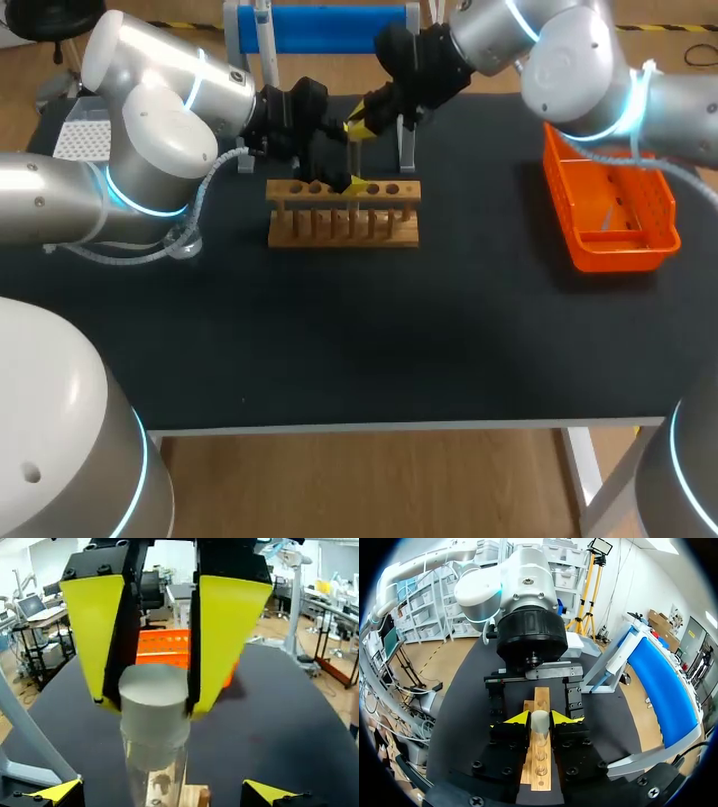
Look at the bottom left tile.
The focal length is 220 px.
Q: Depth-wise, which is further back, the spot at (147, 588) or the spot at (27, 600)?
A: The spot at (147, 588)
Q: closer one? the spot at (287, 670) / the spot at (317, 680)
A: The spot at (287, 670)
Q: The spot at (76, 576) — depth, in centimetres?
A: 9 cm
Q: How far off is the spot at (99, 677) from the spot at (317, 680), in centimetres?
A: 241 cm
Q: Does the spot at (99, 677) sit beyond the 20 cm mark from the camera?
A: Nope
